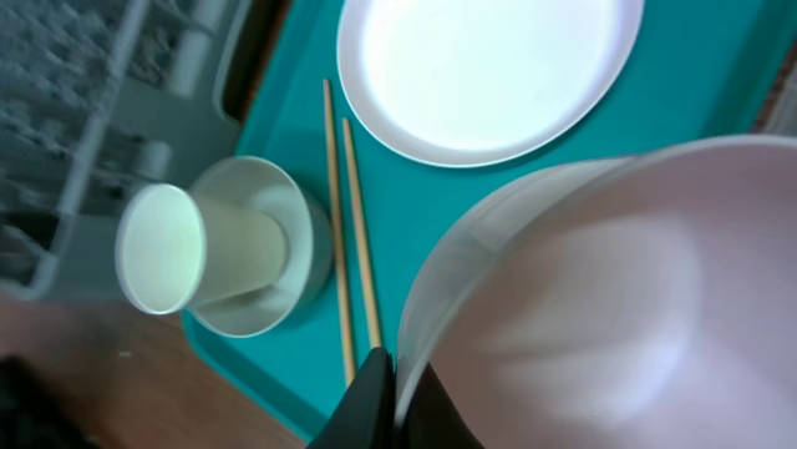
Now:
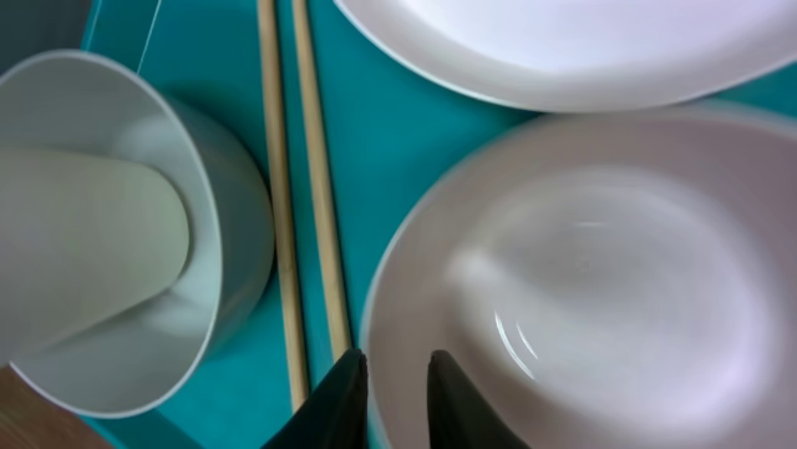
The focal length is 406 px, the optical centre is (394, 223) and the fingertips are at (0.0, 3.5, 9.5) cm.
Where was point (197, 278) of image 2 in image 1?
[290, 275]
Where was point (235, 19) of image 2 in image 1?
[314, 137]
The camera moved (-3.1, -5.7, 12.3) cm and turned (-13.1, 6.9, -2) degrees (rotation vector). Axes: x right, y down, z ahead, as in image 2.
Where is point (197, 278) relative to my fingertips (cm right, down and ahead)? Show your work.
In image 1: (290, 275)
Lens distortion: small
Corrected for the turn = (290, 275) rotated by (13.1, -6.9, 2) degrees = (236, 177)
Shift in y = 177 − 278 = -101 px
Pixels from centre = 177 − 223 = -46 px
Depth = (focal length × move down − pixels from centre × move ahead) / shift = (406 × (-5.7) − (-46) × 12.3) / (-101) = (-2314.2 − (-565.8)) / (-101) = -1748.4 / (-101) = 17.3 cm
Right of the camera = (x − centre x) × depth / focal length = (197 − 394) × 17.3 / 406 = -8.4 cm
Down from the camera = (y − centre y) × depth / focal length = (278 − 223) × 17.3 / 406 = 2.3 cm
Offset = (right, down, depth) − fingertips = (-8.4, 2.3, 17.3) − (0.0, 3.5, 9.5) = (-8.4, -1.2, 7.8) cm
Between the fingers? no
